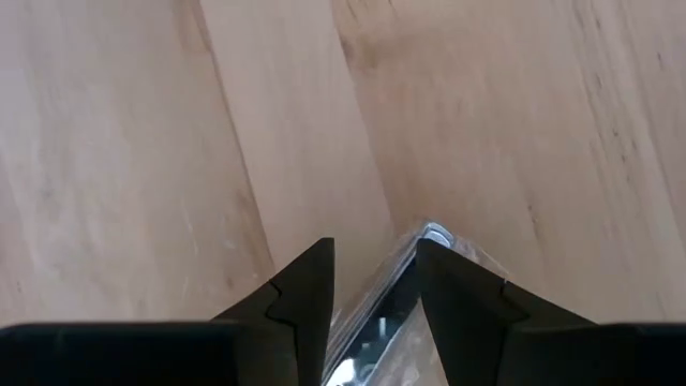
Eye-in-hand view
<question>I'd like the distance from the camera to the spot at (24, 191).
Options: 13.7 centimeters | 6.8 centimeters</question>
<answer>13.7 centimeters</answer>
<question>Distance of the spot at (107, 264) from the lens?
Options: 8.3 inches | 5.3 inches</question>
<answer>5.3 inches</answer>
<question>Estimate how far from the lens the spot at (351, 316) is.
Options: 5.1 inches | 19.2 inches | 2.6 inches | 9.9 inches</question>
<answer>5.1 inches</answer>
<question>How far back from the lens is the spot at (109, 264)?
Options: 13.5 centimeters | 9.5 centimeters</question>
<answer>13.5 centimeters</answer>
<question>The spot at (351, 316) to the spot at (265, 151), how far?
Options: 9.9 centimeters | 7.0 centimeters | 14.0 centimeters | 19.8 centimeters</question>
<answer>7.0 centimeters</answer>
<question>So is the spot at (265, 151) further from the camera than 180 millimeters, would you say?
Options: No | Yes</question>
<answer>No</answer>
